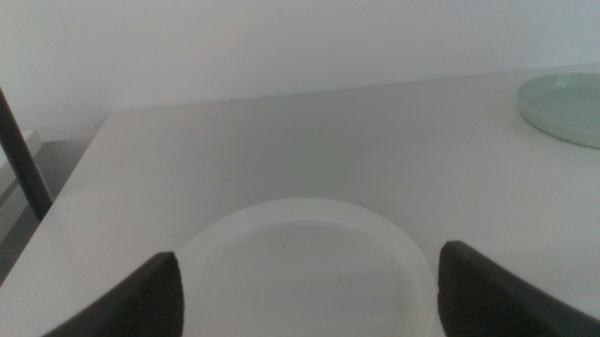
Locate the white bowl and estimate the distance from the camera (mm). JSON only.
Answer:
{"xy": [300, 267], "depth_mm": 321}

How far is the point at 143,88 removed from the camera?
23.62 inches

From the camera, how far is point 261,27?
0.57m

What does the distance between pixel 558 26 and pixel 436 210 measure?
16.89 inches

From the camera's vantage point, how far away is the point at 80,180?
1.507 feet

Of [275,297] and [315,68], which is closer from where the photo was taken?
[275,297]

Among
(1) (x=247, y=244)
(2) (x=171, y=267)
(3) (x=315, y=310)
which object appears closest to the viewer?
(2) (x=171, y=267)

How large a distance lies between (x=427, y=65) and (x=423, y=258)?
1.313ft

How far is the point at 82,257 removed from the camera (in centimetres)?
35.2

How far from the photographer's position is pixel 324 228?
1.172 ft

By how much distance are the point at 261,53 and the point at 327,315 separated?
0.41m

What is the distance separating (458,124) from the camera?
51.4 cm

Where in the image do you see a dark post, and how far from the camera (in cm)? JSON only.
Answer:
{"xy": [22, 160], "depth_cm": 40.1}

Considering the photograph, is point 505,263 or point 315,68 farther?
point 315,68

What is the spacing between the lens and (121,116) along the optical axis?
610 mm

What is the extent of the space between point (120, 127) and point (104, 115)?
60mm

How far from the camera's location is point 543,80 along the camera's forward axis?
1.898 ft

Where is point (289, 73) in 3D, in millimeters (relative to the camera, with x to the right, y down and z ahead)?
(-15, -137, 611)

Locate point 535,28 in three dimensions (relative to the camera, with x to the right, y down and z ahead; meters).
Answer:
(0.341, -0.202, 0.616)
